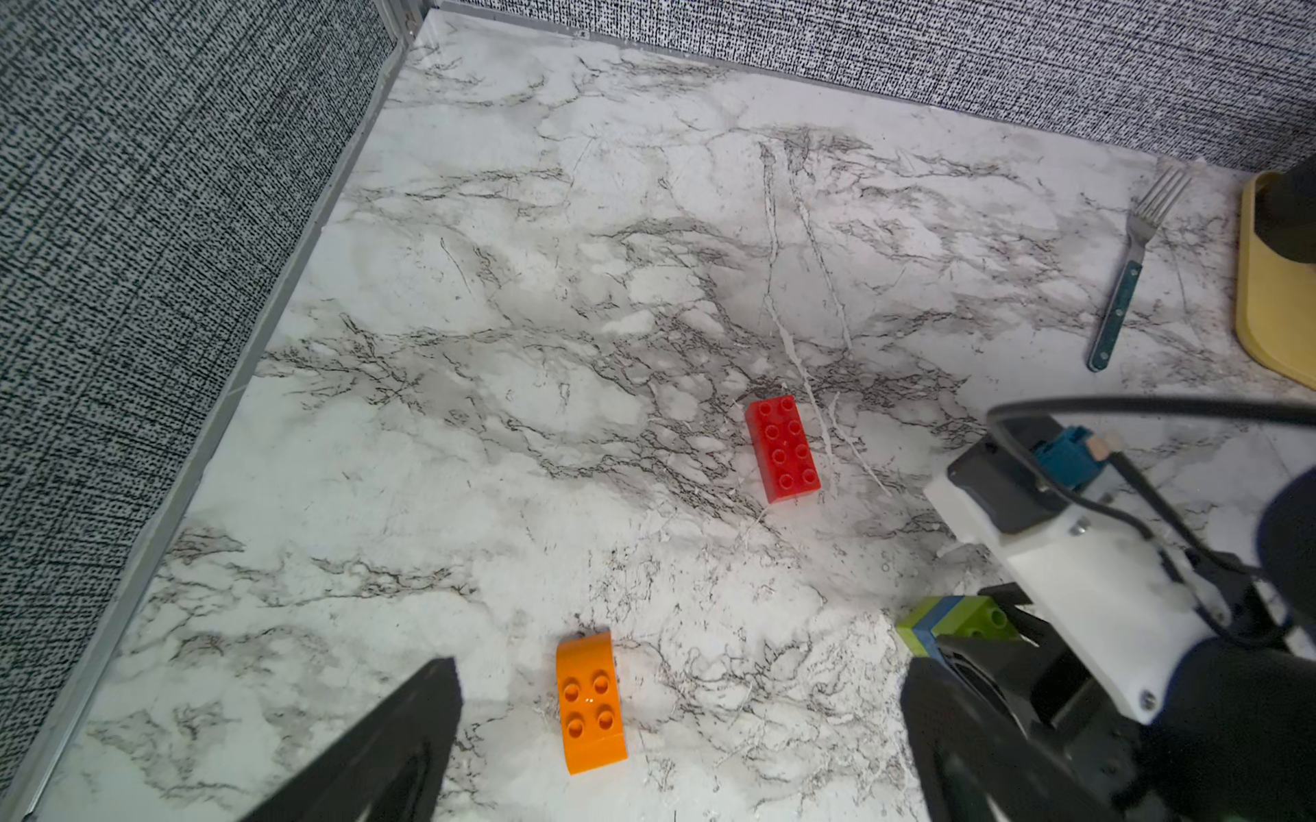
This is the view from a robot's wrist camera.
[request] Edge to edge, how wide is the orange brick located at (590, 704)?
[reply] 3.2 cm.
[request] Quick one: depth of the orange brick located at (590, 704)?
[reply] 24.5 cm.
